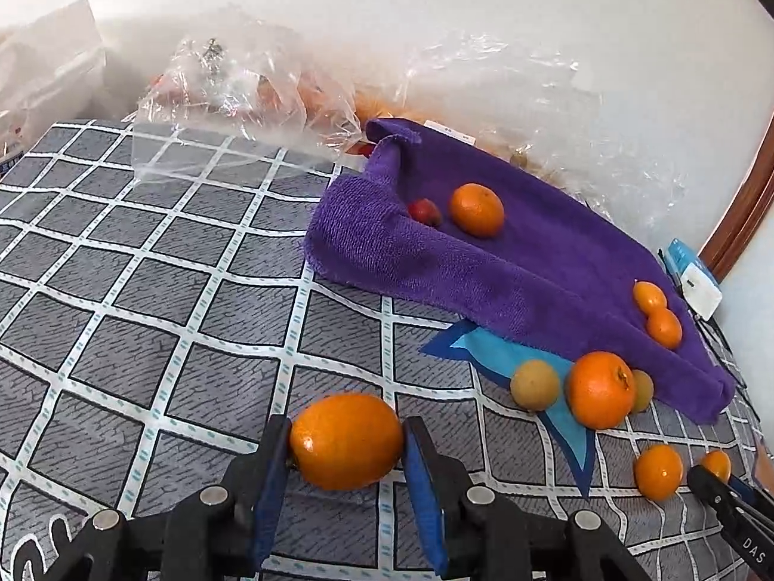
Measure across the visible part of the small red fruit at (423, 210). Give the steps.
True size ~ 2.3 cm
Endpoints: (409, 203), (442, 220)
Apparent size = sqrt((442 - 409)**2 + (220 - 203)**2) = 37 px
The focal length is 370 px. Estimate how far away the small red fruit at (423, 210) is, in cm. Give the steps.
Distance from the camera = focal length * true size / apparent size = 370 * 2.3 / 37 = 23.0 cm
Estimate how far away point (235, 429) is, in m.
0.119
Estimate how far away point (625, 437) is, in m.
0.168
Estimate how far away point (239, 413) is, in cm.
12.3
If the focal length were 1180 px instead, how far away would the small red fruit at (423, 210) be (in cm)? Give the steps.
Distance from the camera = focal length * true size / apparent size = 1180 * 2.3 / 37 = 73.4 cm
